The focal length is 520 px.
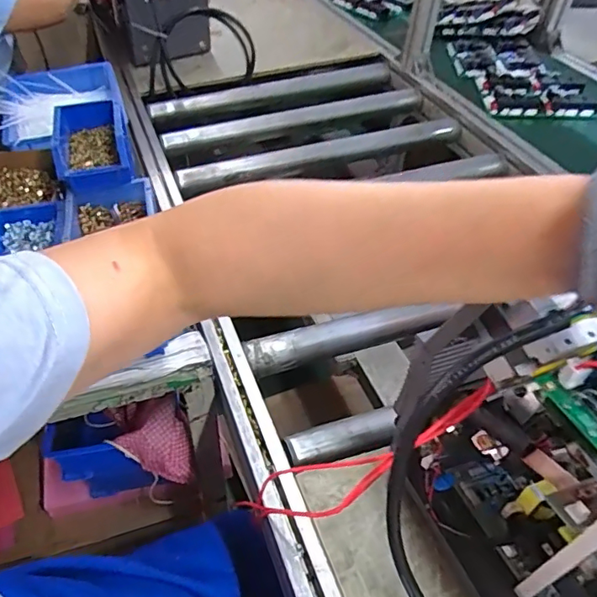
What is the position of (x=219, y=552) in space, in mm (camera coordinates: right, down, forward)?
(-94, 299, 580)

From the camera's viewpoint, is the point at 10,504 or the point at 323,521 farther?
the point at 10,504

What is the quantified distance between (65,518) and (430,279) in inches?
32.16

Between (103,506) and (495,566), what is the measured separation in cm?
61.4

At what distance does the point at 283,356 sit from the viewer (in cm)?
68.0

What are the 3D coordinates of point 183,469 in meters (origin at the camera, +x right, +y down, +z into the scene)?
(-0.168, 0.250, 0.722)

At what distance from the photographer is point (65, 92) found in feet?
3.24

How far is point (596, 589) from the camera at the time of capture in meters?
0.42

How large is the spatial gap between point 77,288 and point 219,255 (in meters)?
0.07

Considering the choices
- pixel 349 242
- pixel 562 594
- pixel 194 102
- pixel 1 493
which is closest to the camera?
pixel 349 242

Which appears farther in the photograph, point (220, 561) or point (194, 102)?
point (194, 102)

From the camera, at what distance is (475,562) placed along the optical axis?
0.48 m

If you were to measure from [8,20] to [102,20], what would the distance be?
1.588 ft

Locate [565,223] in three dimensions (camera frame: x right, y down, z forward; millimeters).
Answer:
(92, -25, 200)

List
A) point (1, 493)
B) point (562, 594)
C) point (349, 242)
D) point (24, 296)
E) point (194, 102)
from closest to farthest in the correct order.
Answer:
point (24, 296) → point (349, 242) → point (562, 594) → point (1, 493) → point (194, 102)

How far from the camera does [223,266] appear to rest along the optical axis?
25.8 cm

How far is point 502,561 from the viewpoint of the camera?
478mm

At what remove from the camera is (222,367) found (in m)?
0.62

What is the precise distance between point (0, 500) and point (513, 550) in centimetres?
74.9

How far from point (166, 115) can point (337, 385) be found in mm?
774

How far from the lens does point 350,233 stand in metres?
0.24

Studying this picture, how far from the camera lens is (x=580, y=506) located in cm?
38.6

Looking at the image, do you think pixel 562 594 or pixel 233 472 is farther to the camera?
pixel 233 472
